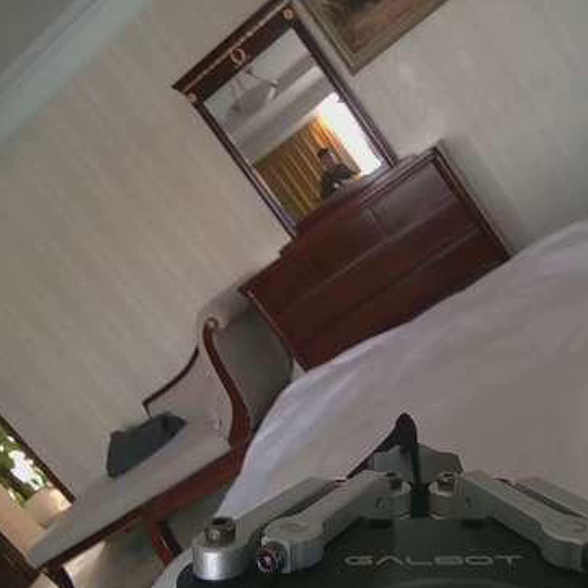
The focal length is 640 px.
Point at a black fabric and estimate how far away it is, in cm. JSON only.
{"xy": [131, 446], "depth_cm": 361.0}
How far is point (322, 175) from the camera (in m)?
3.308
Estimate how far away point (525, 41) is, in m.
3.016
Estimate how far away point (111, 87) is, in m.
3.337
